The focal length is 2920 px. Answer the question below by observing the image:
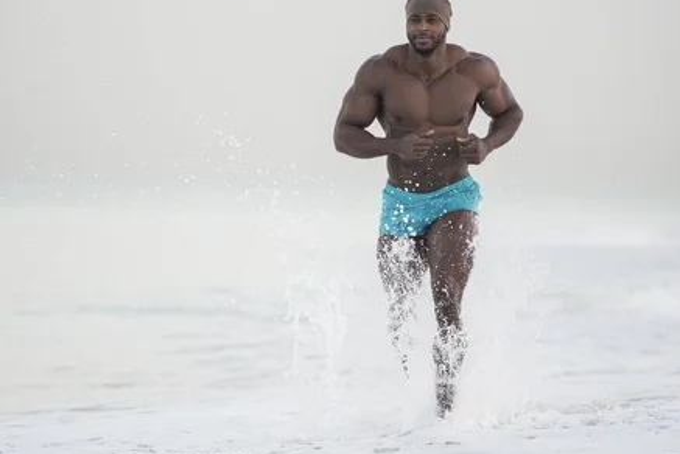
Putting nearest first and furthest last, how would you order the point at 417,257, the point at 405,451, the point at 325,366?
the point at 405,451 → the point at 417,257 → the point at 325,366

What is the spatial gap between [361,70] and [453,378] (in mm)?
1494

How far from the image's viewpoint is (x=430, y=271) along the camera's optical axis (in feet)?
44.3

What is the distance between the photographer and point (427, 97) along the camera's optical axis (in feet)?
43.8

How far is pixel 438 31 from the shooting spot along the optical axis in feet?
43.1

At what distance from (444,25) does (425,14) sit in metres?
0.13

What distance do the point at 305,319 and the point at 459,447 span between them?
44.7 ft

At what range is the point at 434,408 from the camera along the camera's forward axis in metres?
13.5

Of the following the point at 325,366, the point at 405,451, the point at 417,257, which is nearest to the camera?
the point at 405,451

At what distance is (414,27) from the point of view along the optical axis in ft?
43.0

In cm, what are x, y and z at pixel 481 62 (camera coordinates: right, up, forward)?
(66, 76, 1357)

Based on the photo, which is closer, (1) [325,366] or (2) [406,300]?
(2) [406,300]

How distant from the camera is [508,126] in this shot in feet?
45.2

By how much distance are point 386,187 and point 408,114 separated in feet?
1.98

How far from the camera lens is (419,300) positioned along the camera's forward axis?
45.3ft

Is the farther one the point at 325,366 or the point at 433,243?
the point at 325,366

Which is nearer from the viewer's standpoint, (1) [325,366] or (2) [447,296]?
(2) [447,296]

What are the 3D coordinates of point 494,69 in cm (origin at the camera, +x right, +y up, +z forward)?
(72, 74, 1369)

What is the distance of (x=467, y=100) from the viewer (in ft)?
44.0

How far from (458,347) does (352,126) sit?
1.15m

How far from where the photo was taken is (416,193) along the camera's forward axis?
13.6m

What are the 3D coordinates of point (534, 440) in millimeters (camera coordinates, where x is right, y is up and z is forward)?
(806, -886, 12090)

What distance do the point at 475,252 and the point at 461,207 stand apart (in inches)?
9.1
